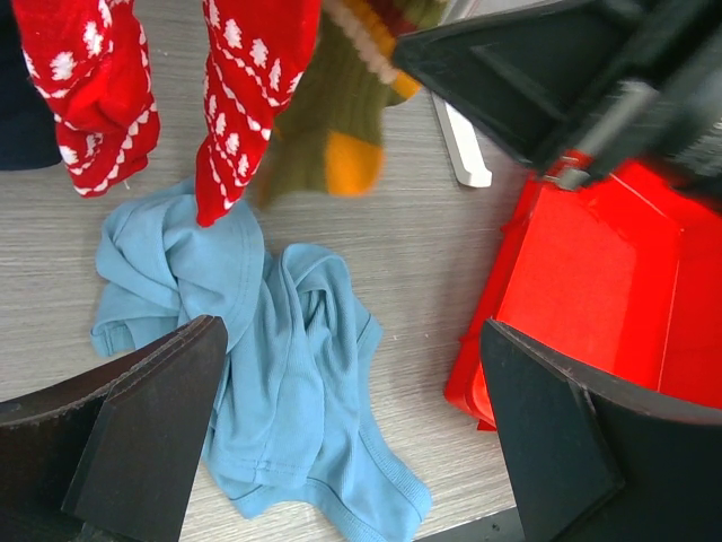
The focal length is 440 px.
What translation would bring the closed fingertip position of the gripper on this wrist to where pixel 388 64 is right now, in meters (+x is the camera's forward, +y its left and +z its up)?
(0.050, -0.015, 0.112)

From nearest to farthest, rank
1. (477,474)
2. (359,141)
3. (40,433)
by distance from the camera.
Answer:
(40,433)
(359,141)
(477,474)

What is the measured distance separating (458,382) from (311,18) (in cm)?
33.5

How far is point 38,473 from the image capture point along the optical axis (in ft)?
0.20

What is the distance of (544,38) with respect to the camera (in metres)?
0.17

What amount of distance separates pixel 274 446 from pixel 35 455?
0.29 metres

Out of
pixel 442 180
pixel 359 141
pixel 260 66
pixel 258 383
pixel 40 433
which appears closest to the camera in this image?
pixel 40 433

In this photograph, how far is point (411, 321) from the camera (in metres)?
0.44

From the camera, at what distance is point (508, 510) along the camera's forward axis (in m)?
0.42

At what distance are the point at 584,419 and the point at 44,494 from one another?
0.09m

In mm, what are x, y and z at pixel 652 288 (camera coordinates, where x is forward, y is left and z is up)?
(573, -379, -20)

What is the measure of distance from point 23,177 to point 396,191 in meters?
0.33

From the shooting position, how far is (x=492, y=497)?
0.41 meters

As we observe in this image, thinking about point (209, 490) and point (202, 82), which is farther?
point (202, 82)

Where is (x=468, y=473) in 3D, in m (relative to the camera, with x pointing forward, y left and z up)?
(0.413, -0.100, -0.188)

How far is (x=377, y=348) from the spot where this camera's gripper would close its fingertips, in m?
0.27

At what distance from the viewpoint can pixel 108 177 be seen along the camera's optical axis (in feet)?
0.84

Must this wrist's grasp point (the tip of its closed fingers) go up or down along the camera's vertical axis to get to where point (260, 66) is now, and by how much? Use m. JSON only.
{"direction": "up", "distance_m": 0.103}

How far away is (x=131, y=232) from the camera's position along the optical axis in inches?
12.68

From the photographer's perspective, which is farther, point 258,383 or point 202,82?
point 202,82

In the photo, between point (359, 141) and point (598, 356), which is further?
point (598, 356)

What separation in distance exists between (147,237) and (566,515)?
312 mm

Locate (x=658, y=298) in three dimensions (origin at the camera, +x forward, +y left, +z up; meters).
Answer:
(0.571, -0.385, -0.033)

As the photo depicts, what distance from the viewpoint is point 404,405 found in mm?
409

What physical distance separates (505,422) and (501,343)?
0.072ft

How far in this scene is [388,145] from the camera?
0.49 m

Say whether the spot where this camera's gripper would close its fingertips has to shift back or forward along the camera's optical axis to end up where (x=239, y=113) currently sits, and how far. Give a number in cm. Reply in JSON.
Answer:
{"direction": "forward", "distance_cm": 6.5}
